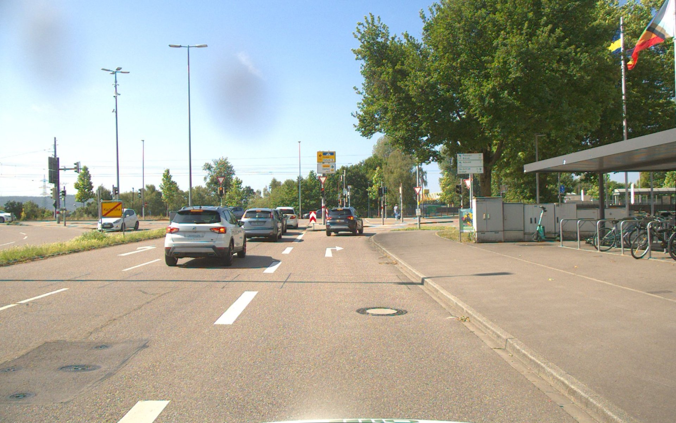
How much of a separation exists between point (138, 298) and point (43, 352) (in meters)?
3.62

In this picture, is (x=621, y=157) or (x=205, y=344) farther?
(x=621, y=157)

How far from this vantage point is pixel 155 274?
13.3 m

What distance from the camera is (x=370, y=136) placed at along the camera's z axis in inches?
1096

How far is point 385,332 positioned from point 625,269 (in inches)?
277

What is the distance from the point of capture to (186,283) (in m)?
11.8

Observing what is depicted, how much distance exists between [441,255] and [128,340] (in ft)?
37.6

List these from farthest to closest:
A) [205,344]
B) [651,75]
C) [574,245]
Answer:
[651,75]
[574,245]
[205,344]

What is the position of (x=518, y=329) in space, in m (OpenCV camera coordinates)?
(2.07, 1.37, 6.73)

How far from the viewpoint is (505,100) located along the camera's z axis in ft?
66.5

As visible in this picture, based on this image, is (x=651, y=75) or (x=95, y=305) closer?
(x=95, y=305)

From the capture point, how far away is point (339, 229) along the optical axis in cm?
3114

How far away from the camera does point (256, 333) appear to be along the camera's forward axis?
278 inches

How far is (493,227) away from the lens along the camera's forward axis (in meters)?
21.0

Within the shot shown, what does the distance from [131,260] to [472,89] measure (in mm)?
12873

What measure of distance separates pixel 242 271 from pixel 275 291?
3.69m

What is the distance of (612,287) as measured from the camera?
946cm

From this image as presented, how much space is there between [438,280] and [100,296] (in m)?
6.35

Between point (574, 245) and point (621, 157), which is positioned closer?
point (621, 157)

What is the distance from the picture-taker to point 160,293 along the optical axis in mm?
10354

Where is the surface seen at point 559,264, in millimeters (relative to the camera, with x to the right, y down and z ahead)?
(4931, 1234, 12977)

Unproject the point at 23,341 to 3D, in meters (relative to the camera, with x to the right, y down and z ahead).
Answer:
(-3.77, 1.49, 6.70)

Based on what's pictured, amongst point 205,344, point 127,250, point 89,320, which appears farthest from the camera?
point 127,250
